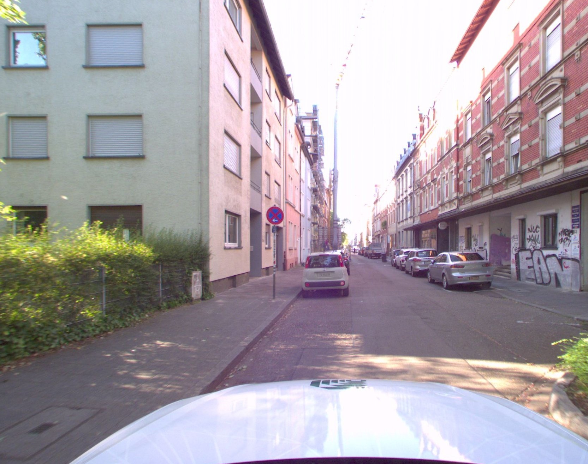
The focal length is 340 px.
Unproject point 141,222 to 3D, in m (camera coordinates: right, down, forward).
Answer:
(-4.61, -0.25, 11.20)

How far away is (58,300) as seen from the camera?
551 centimetres

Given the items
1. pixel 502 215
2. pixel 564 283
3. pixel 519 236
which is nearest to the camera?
pixel 564 283

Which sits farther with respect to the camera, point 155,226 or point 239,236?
point 239,236

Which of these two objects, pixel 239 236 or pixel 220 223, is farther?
pixel 239 236

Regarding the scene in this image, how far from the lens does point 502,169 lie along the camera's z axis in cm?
1611

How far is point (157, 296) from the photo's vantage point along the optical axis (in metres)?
8.19

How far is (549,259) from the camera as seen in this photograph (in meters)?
12.0

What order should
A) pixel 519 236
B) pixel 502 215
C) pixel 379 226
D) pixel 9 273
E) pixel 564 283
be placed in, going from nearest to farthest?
pixel 9 273
pixel 564 283
pixel 519 236
pixel 502 215
pixel 379 226

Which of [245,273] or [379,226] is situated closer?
[245,273]

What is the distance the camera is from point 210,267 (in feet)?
35.4

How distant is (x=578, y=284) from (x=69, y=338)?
13.7 metres

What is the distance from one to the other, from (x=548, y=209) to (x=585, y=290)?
3.31 m

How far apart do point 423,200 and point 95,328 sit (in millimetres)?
31787

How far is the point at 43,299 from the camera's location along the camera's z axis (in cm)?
525

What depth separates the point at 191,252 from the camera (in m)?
10.1

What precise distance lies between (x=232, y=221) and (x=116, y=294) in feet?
28.6

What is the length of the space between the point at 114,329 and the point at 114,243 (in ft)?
5.36

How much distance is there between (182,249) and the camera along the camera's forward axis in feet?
30.4

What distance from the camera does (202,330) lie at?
658cm

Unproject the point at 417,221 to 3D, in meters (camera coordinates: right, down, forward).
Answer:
(13.06, -1.04, 34.89)

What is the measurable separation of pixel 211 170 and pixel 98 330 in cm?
612

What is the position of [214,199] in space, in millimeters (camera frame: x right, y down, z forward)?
(-2446, -985, 11222)
